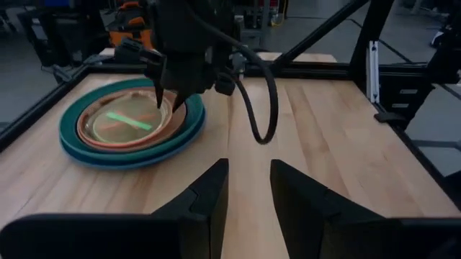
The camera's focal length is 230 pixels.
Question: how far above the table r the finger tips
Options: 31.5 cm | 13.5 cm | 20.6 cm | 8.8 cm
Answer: 20.6 cm

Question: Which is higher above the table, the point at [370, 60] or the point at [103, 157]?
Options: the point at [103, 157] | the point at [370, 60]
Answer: the point at [370, 60]

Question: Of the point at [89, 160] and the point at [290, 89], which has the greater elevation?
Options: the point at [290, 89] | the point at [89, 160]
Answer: the point at [89, 160]

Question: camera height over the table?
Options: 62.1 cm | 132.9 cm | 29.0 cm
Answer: 29.0 cm

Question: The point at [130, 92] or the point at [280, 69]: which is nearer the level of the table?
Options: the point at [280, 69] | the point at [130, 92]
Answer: the point at [280, 69]

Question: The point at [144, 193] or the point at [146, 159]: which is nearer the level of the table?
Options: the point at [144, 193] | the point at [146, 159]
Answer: the point at [144, 193]

